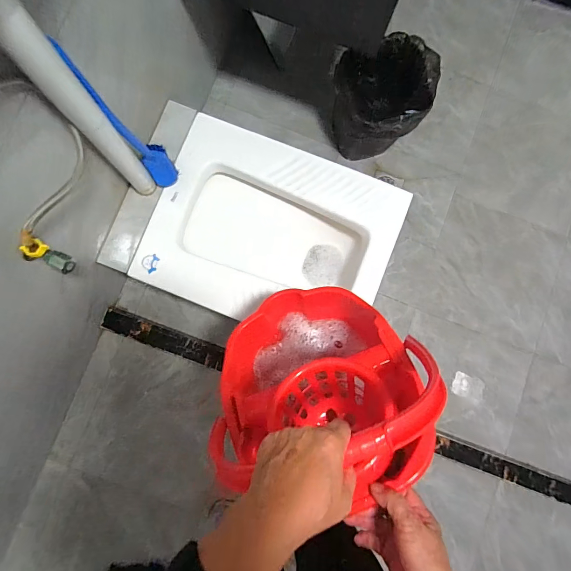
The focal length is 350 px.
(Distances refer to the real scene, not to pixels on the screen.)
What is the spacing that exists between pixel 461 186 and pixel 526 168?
0.675ft

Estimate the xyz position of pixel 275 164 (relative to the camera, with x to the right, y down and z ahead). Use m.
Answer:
(-0.027, -0.324, 0.941)

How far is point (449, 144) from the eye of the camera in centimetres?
123.2

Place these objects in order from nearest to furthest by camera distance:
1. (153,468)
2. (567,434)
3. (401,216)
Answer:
(401,216) → (153,468) → (567,434)

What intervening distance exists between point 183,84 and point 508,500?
155.7cm

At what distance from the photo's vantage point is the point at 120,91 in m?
0.73

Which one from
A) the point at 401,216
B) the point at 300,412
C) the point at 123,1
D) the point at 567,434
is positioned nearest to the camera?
the point at 300,412

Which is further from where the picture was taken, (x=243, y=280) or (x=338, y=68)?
(x=338, y=68)

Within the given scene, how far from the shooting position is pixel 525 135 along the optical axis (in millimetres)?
1186

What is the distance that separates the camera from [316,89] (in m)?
1.17

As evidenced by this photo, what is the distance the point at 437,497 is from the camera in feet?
3.57

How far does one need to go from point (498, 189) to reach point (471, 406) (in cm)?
74.0

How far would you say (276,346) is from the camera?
28.09 inches

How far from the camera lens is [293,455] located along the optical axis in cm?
30.8

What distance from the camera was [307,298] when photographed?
675mm

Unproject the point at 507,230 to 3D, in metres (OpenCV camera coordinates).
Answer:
(0.769, -0.190, 1.216)

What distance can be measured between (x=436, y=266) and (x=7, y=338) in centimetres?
115.8

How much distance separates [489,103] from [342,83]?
53.3cm

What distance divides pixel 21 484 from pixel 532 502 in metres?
1.48

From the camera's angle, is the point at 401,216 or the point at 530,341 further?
the point at 530,341

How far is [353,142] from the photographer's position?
115.8cm

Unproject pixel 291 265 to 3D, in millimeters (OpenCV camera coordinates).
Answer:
(17, -61, 1051)

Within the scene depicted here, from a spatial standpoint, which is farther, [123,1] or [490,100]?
[490,100]
